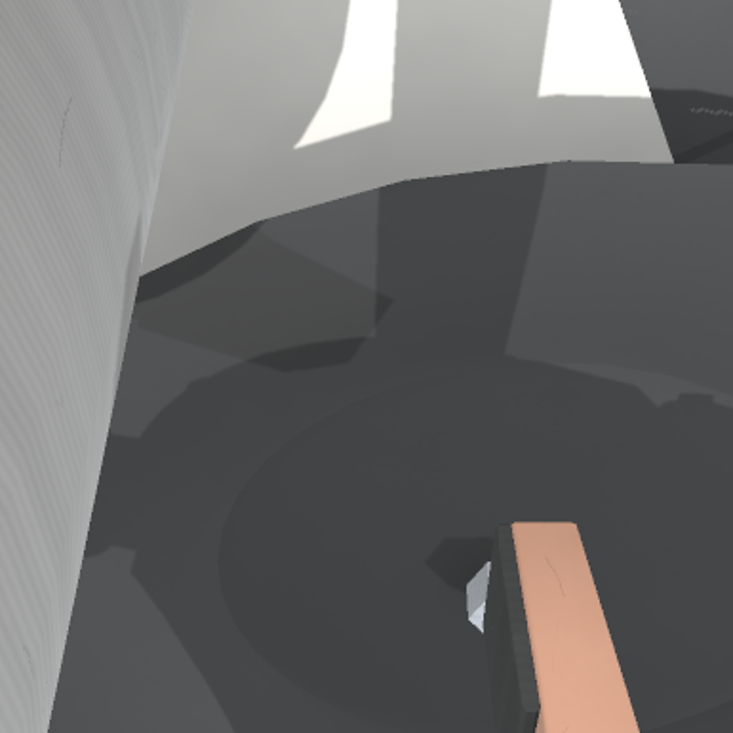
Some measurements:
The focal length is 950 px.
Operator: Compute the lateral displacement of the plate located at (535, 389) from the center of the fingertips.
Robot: 3.5 cm right, more or less.
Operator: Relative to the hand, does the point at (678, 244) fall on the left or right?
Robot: Looks like right.
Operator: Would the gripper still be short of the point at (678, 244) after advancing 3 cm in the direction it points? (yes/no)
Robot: no
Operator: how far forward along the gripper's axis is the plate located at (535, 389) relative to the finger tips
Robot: 2.8 cm forward.
